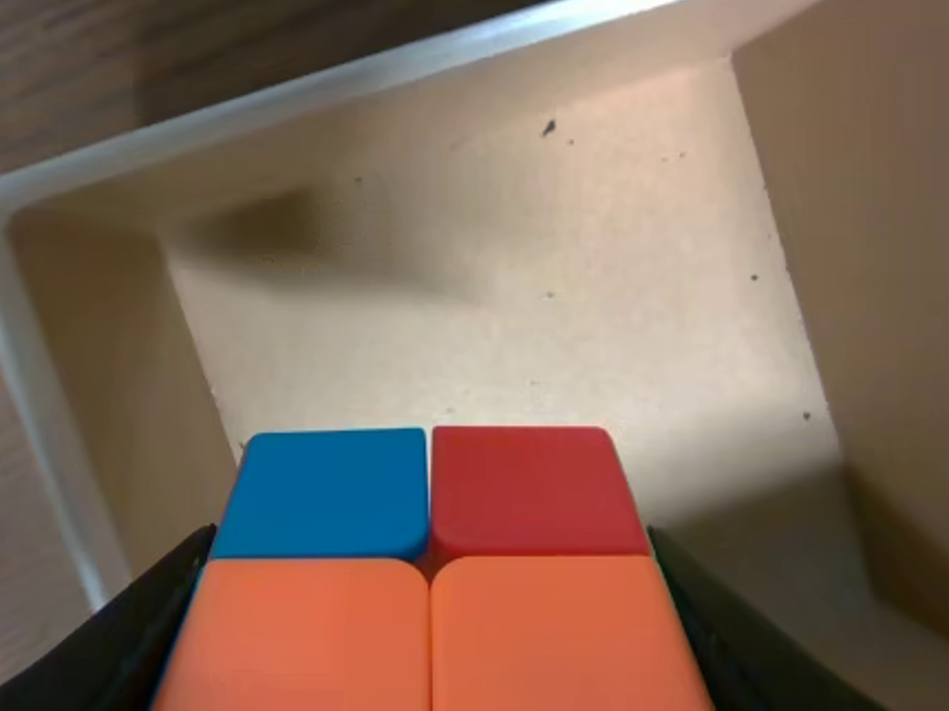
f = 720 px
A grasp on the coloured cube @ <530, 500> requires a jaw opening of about 0.9 inches.
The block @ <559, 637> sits 2.7 inches from the camera.
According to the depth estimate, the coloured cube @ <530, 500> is 3.2 inches from the camera.
